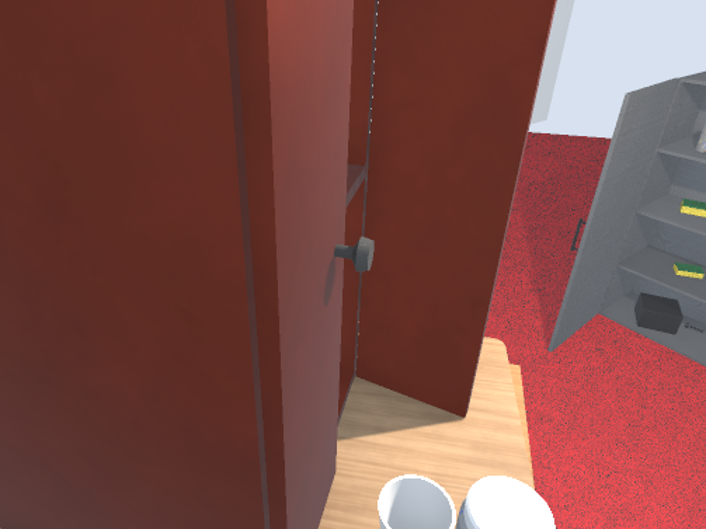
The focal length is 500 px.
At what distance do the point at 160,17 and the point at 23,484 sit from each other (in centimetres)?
43.6

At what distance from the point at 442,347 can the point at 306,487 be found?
257 mm

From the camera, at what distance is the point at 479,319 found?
0.58 metres

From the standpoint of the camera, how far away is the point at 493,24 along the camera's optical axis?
1.433 ft

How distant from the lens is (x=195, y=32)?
0.20m

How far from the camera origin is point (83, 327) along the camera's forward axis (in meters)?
0.31

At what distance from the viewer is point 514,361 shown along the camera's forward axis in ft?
6.45

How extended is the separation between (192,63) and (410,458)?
0.52m

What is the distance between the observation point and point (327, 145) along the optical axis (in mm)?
322

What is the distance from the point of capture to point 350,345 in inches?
26.48

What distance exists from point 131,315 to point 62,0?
0.17m

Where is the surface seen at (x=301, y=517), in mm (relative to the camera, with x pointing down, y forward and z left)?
(210, 422, 44)

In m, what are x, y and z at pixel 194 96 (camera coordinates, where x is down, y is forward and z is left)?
(-0.074, 0.216, 0.070)

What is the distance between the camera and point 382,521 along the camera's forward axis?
0.45 metres

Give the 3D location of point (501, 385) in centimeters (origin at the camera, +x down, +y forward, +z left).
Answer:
(16.6, 71.2, -20.4)

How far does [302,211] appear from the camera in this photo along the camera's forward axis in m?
0.29
